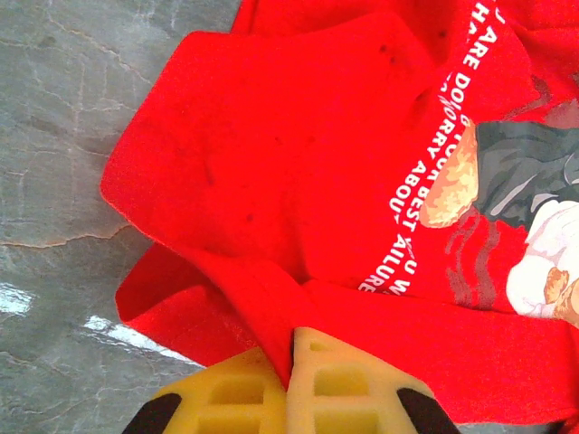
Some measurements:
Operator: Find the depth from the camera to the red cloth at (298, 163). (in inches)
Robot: about 5.8 inches
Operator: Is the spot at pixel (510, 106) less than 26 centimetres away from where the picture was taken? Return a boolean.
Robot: true
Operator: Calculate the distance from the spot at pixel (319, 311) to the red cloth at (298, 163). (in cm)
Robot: about 6.2 centimetres
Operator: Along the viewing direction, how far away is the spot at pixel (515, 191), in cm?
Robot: about 21.7 centimetres
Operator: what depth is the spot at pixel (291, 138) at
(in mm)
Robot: about 143 millimetres
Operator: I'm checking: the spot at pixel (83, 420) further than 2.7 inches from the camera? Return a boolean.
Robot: true
